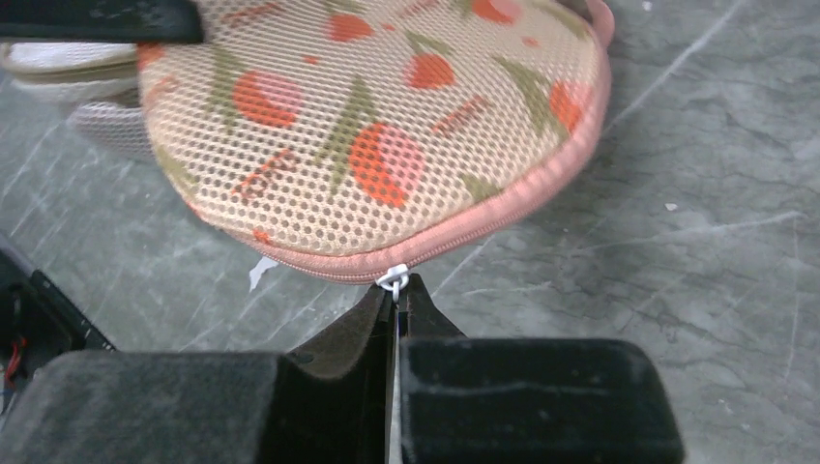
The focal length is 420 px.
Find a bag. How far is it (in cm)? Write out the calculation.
Pixel: (371, 126)
Edges: (151, 141), (596, 141)
Size in pixels = 596 - 151 = 445 px
True size ≈ 14.1 cm
Distance = focal length × true size / size in pixels = 420 × 14.1 / 445 = 13.3 cm
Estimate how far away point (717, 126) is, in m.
0.193
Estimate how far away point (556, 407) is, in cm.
3.0
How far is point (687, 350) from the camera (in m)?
0.182
